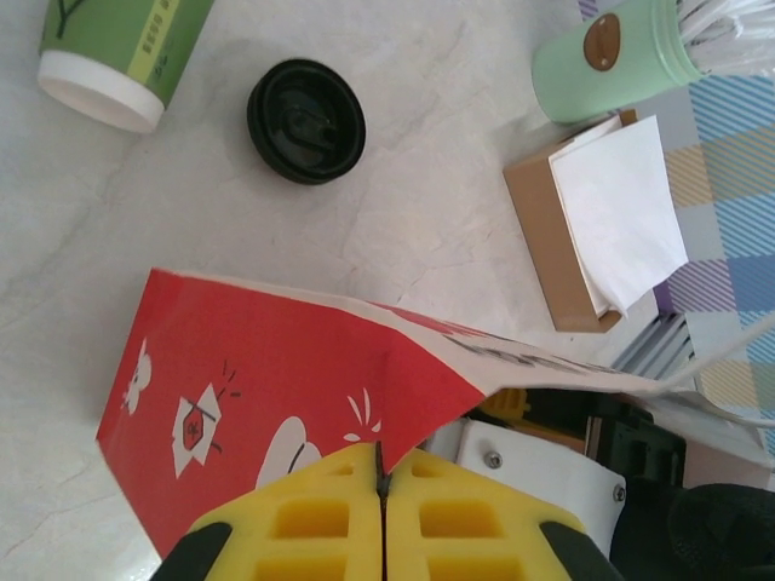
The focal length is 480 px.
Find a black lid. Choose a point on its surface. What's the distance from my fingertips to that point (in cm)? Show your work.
Where the fingertips would meet: at (384, 471), depth ~ 9.3 cm
Black lid: at (305, 115), depth ~ 36.3 cm
Forward = object depth - fingertip depth = 36.3 - 9.3 = 27.0 cm
Right of the fingertips ~ -5.8 cm
Down from the fingertips ~ -17.0 cm
Straight-line distance = sqrt(forward**2 + right**2 + down**2) = sqrt(27.0**2 + (-5.8)**2 + (-17.0)**2) = 32.4 cm
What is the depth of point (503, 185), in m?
0.523
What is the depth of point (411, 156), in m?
0.447
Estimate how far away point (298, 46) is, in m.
0.382
